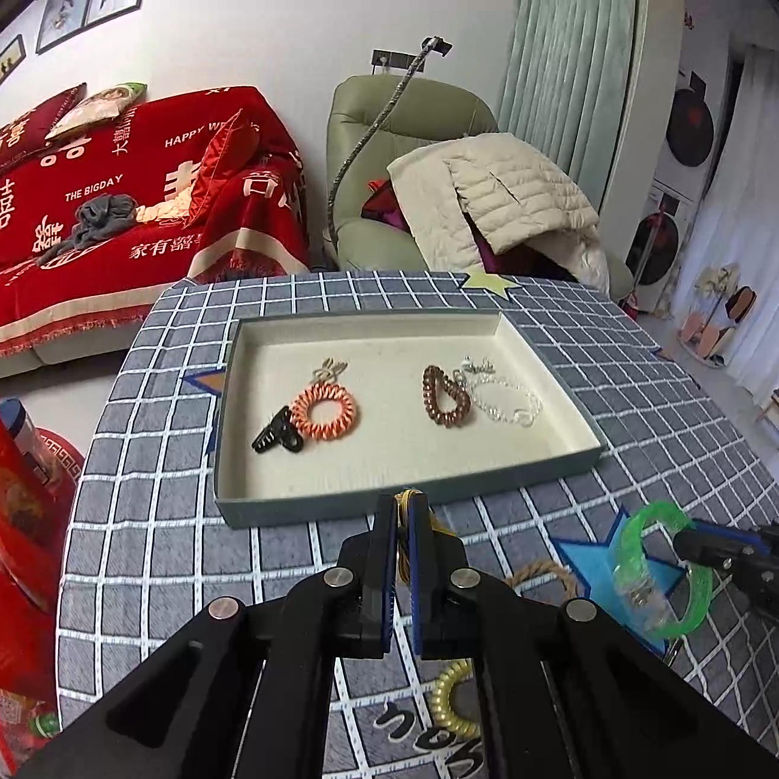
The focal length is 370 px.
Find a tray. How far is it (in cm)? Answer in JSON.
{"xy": [394, 447], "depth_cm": 28.3}
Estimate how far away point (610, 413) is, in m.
0.352
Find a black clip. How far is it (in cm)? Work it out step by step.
Position in the image: (281, 431)
Edges: (267, 424), (297, 452)
Apparent size = sqrt((297 - 267)^2 + (452 - 424)^2) = 41 px
Actual size: about 3.0 cm
Distance = focal length * actual size / apparent size = 370 * 3.0 / 41 = 27.1 cm
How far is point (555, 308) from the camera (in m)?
0.522
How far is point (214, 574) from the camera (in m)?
0.191
